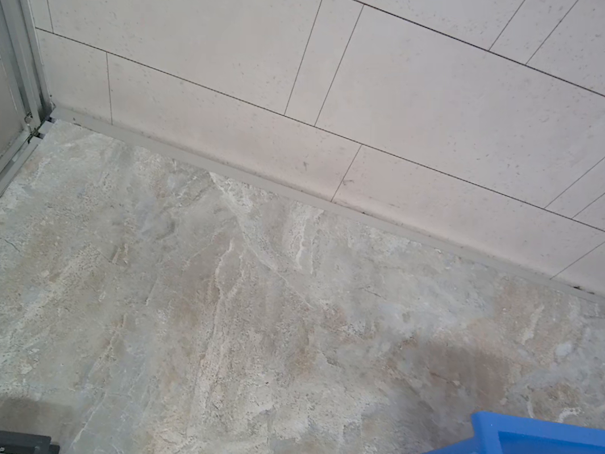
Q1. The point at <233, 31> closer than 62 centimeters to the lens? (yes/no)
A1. yes

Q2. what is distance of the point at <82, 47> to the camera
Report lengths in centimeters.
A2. roughly 41.0 centimeters

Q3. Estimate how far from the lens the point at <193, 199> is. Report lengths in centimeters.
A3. roughly 41.9 centimeters

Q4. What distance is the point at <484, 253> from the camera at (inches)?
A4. roughly 21.4 inches

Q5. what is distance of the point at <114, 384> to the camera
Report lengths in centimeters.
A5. roughly 28.2 centimeters

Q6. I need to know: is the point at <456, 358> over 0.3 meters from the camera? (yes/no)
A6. yes

